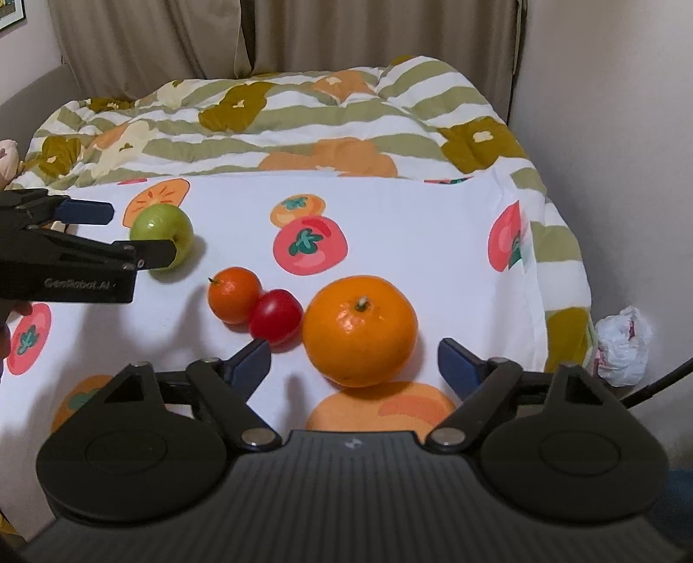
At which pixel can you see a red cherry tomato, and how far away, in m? column 276, row 317, 0.18 metres
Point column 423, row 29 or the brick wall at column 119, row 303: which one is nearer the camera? not in this picture
